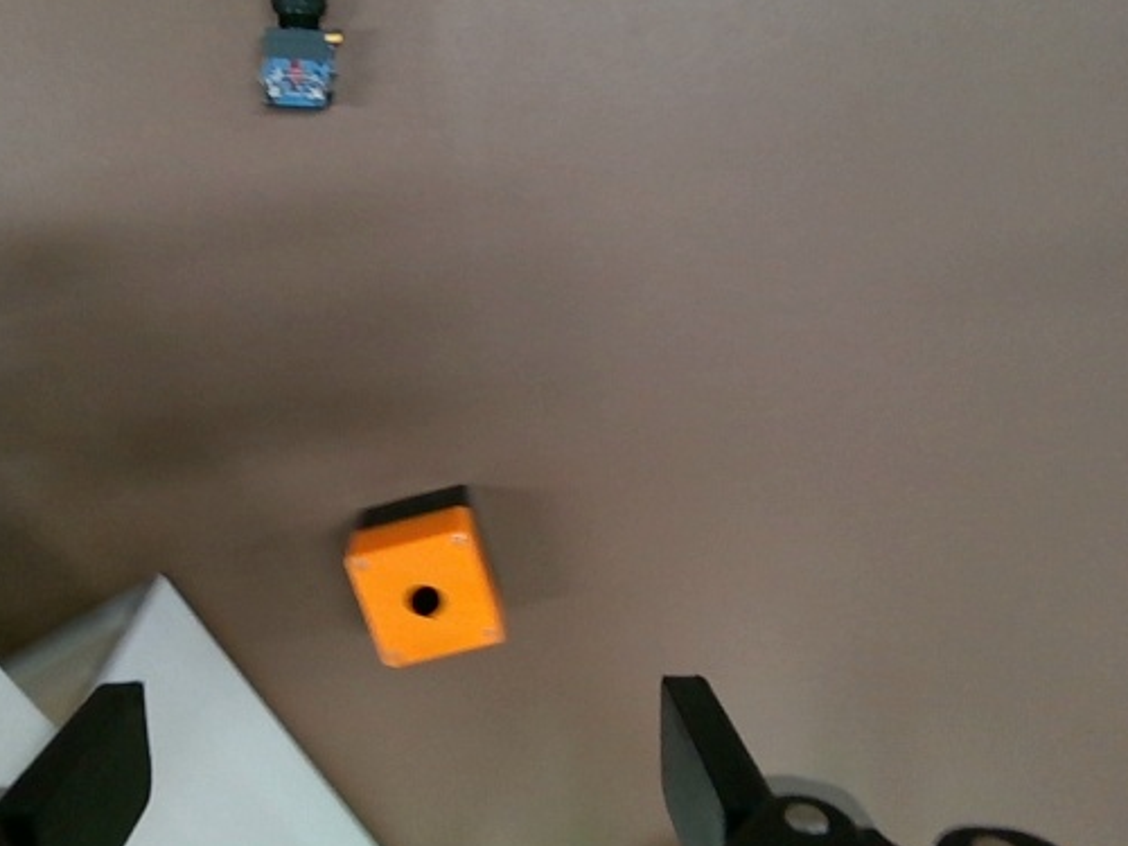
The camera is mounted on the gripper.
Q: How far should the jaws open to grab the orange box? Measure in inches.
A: 3.1 inches.
